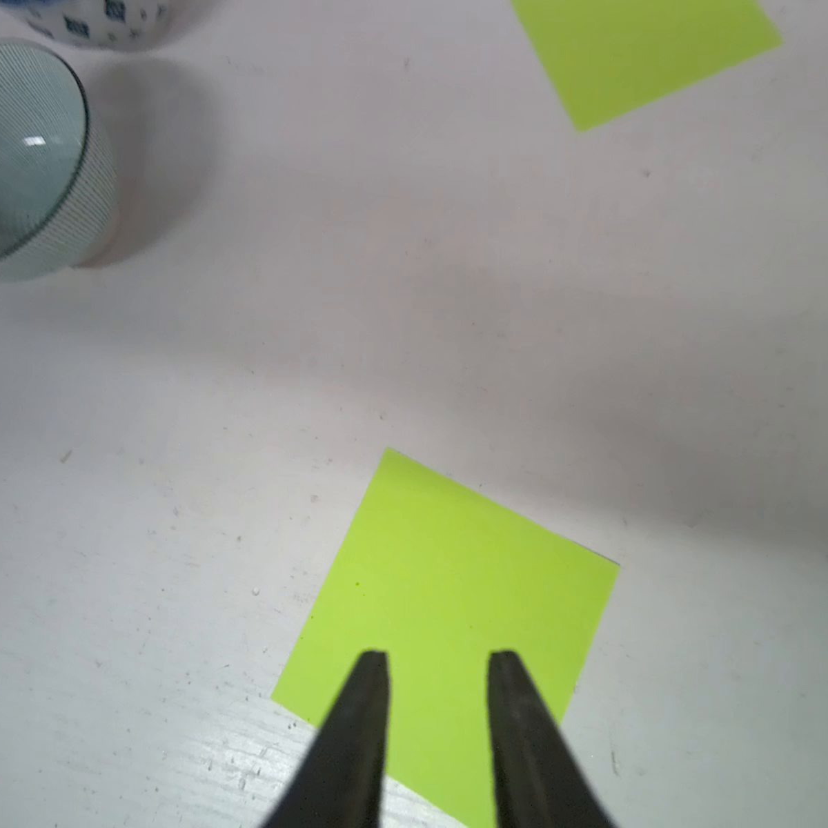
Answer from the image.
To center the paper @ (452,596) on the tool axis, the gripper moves 7 mm to the right and 76 mm down.
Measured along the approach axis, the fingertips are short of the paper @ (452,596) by 90 mm.
